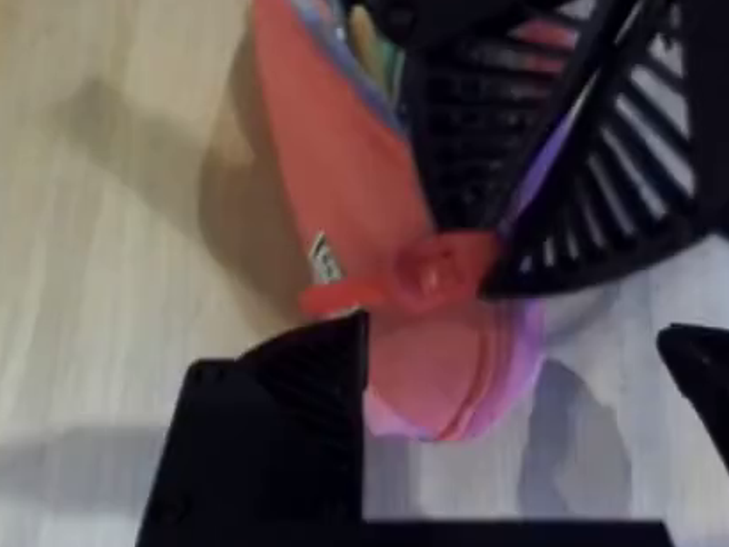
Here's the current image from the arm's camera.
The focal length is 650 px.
What's the range from the camera to the point at column 618, row 102?
1: 8 in 2: 5 in
2
between the point at column 557, row 121 and the point at column 284, row 308 which is further from camera
1: the point at column 557, row 121 2: the point at column 284, row 308
2
I wonder if the point at column 270, row 162 is further away from the camera than the point at column 681, row 52.
1: No 2: Yes
2
I'm trying to figure out if the point at column 582, row 93 or the point at column 265, row 206 is closer to the camera. Which?
1: the point at column 265, row 206 2: the point at column 582, row 93
2
Q: distance between the point at column 618, row 102 and the point at column 265, row 206?
1: 7 in 2: 4 in 3: 11 in
1
Any idea how far the point at column 284, row 308 is from the point at column 557, row 121?
1: 2 in 2: 3 in 3: 6 in 4: 11 in
3
